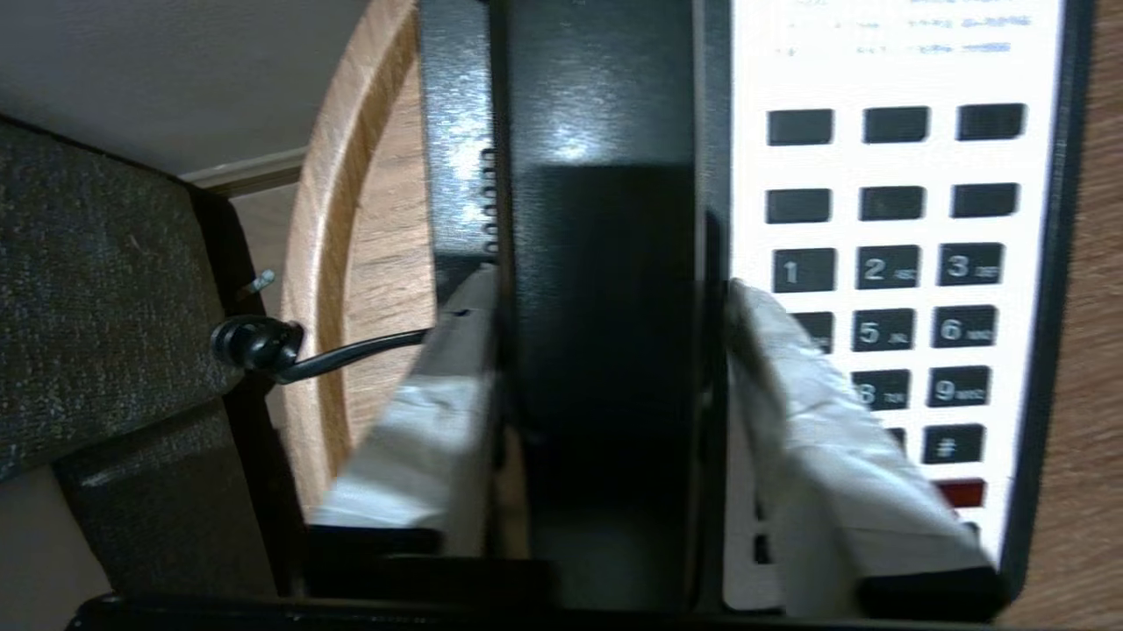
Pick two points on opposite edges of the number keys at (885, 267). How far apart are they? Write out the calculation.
Actual size ~ 1.5 cm
Edge pixels: (857, 267), (919, 267)
Apparent size = 919 - 857 = 62 px
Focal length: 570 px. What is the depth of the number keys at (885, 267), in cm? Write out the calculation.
Depth = focal length * actual size / apparent size = 570 * 1.5 / 62 = 13.8 cm
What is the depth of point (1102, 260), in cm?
18.0
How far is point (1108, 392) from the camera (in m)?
0.183
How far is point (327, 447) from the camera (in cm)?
17.0
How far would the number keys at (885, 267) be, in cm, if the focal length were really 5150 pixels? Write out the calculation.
Depth = focal length * actual size / apparent size = 5150 * 1.5 / 62 = 124.6 cm
